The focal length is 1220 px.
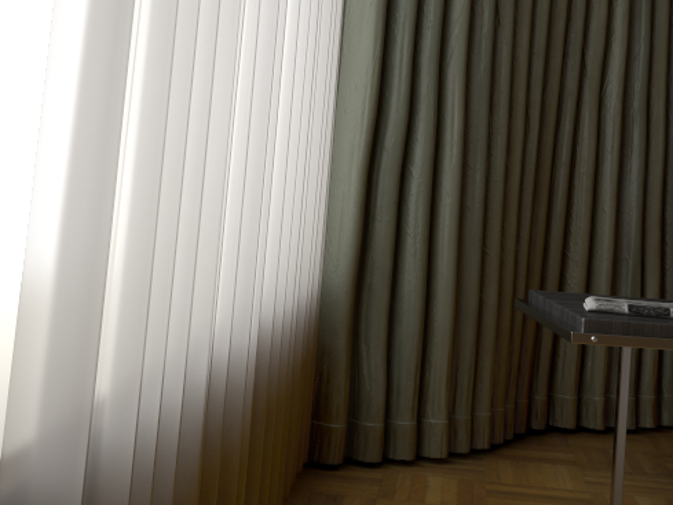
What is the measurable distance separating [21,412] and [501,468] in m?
2.44

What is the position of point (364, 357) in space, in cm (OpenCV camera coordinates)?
(7, 27, 326)

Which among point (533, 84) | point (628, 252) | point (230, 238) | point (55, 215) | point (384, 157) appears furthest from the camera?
point (628, 252)

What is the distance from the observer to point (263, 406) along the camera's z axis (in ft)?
7.71

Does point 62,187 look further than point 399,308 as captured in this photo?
No

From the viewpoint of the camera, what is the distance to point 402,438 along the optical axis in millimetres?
3291

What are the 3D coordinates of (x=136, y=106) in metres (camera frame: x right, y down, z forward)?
(-0.21, -0.15, 1.28)

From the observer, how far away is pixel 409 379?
10.8ft

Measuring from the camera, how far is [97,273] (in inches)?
44.7

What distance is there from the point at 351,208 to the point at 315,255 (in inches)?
9.3

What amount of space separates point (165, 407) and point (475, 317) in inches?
77.5

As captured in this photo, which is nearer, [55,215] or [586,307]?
[55,215]

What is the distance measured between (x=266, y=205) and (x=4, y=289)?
25.6 inches

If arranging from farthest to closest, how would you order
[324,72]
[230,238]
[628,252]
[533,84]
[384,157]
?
[628,252] > [533,84] > [384,157] > [324,72] > [230,238]

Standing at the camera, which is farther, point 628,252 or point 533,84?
point 628,252

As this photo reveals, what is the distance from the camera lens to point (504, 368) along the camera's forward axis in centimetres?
356

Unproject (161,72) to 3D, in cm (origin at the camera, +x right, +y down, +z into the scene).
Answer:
(-19, -19, 130)

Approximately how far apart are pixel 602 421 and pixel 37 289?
303 centimetres

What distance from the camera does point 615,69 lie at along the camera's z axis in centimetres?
380

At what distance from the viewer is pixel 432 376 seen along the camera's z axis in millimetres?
3337

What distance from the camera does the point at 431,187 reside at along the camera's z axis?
3275mm

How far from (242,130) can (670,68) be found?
2481 millimetres

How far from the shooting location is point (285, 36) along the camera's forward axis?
2.29 meters
